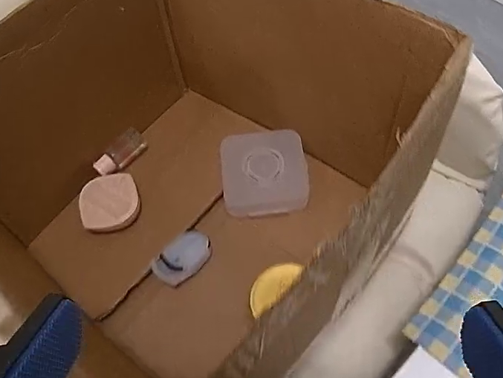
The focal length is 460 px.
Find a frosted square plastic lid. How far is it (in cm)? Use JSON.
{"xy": [264, 168], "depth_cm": 43.1}
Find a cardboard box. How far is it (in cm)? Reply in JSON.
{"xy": [190, 41], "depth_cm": 45.6}
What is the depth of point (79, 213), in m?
0.448
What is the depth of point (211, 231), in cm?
43.0
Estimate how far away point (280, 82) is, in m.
0.414
